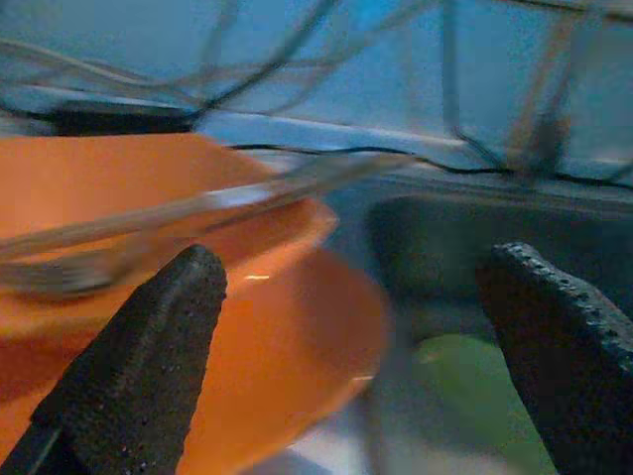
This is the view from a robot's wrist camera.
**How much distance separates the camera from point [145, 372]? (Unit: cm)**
about 6.2 centimetres

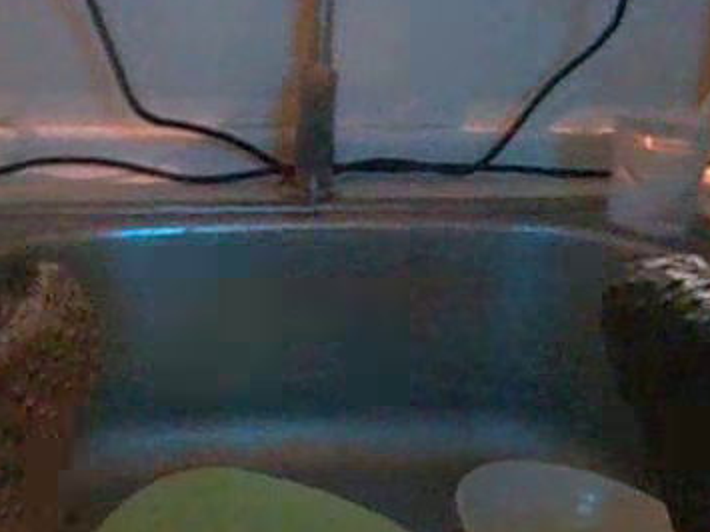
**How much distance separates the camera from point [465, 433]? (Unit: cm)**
about 59.1 centimetres

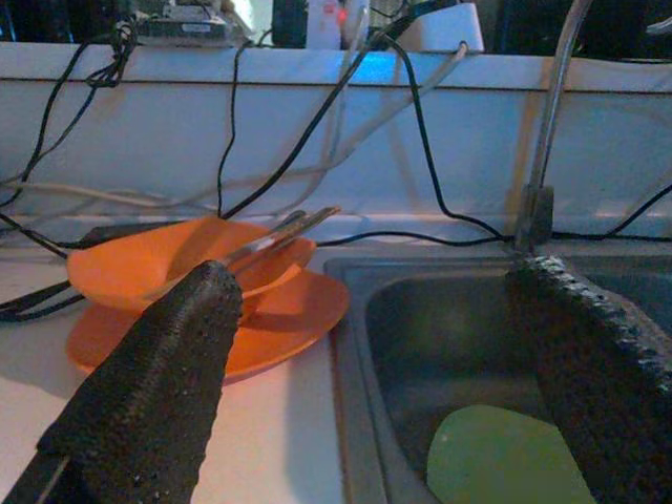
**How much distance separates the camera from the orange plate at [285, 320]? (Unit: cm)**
about 37.2 centimetres

